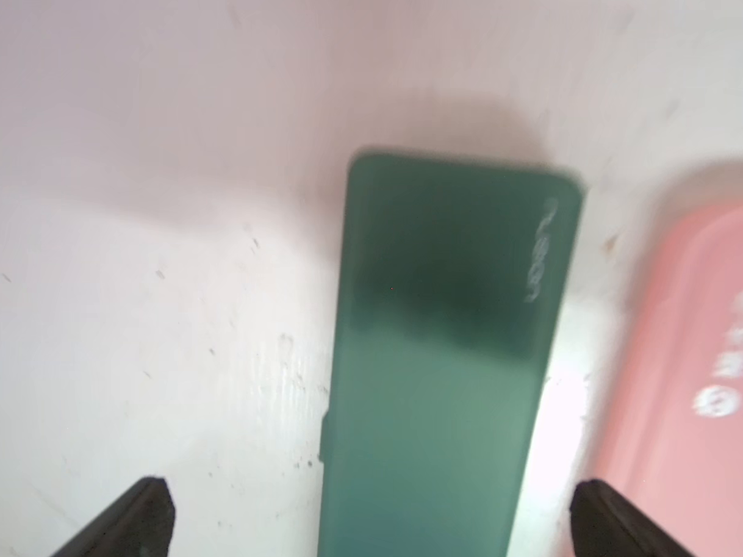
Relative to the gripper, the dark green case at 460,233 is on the right.
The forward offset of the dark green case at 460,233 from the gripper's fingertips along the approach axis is 1.9 inches.
